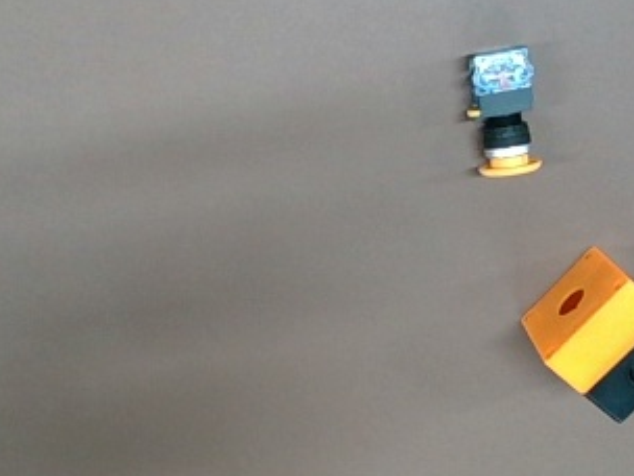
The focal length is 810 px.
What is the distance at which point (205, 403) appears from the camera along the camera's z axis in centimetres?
58.6

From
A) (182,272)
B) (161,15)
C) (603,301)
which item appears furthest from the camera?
(182,272)

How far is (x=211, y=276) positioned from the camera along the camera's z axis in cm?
55.9

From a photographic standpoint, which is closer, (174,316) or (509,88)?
(509,88)

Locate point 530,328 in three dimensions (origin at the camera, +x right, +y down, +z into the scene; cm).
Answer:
(14.2, 6.1, 53.9)

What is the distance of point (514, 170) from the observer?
50.1 centimetres

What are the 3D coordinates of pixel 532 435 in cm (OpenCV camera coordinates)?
(15.6, 14.3, 58.4)

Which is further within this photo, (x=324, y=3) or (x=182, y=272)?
(x=182, y=272)

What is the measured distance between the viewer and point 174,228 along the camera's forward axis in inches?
21.70

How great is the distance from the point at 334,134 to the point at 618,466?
32.0 cm

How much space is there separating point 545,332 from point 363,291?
123mm

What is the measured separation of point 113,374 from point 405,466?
22.5 centimetres

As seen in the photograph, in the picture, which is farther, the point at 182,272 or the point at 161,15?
the point at 182,272

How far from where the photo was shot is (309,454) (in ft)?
1.949

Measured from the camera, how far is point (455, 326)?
563 mm

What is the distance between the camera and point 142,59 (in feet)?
1.711

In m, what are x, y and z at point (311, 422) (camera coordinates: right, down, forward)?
(-0.004, 0.135, 0.587)

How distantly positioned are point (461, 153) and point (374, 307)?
12.1 cm

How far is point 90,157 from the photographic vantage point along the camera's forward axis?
1.770 ft

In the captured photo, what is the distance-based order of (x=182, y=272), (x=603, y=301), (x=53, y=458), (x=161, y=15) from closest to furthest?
(x=603, y=301), (x=161, y=15), (x=182, y=272), (x=53, y=458)

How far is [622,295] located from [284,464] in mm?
272

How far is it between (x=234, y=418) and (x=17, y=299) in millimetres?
178

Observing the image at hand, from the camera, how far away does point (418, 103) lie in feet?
1.718
